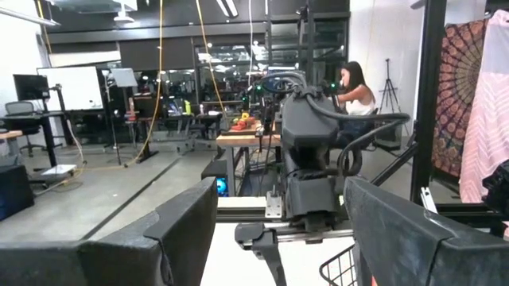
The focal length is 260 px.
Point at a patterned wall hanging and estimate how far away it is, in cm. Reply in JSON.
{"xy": [461, 87], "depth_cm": 276.0}
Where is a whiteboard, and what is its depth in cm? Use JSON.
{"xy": [75, 86], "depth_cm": 406.8}
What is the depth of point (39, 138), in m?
4.424
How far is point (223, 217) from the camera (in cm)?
81.7
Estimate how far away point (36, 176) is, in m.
3.452
